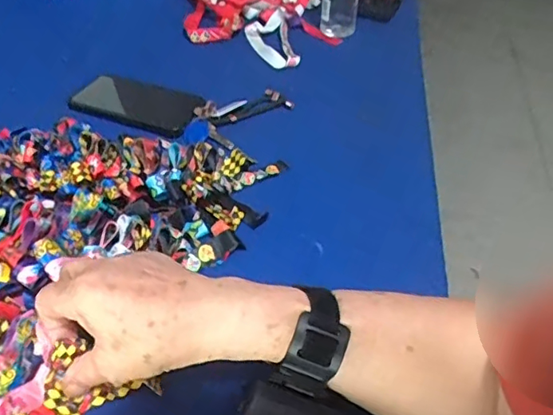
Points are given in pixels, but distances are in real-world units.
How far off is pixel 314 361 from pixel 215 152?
29.6 centimetres

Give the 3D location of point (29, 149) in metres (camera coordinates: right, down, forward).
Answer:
(-0.247, -0.058, 0.526)

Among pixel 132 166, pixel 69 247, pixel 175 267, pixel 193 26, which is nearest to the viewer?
pixel 175 267

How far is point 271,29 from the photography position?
876 mm

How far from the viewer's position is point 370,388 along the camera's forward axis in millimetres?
357

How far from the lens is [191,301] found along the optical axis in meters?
0.33

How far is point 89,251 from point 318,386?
0.717 feet

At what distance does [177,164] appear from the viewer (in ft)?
1.88

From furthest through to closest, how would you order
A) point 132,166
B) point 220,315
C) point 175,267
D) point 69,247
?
point 132,166, point 69,247, point 175,267, point 220,315

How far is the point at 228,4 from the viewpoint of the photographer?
0.92 m

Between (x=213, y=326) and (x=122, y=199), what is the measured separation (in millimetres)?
238

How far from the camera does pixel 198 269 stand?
48.9 centimetres

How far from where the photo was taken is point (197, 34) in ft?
2.85

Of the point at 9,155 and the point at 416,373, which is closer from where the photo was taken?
the point at 416,373

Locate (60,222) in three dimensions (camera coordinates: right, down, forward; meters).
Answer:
(-0.198, 0.014, 0.481)

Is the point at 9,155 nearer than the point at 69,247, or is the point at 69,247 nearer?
the point at 69,247

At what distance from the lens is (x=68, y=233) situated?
1.526 feet

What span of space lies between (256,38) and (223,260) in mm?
504

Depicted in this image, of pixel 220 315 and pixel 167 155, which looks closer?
pixel 220 315

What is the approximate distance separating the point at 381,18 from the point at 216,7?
36.0 centimetres

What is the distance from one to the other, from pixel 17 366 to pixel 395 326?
0.915 ft

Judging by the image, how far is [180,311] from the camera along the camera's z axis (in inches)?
12.96

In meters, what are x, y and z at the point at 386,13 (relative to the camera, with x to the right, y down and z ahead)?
(0.224, -0.394, 1.069)
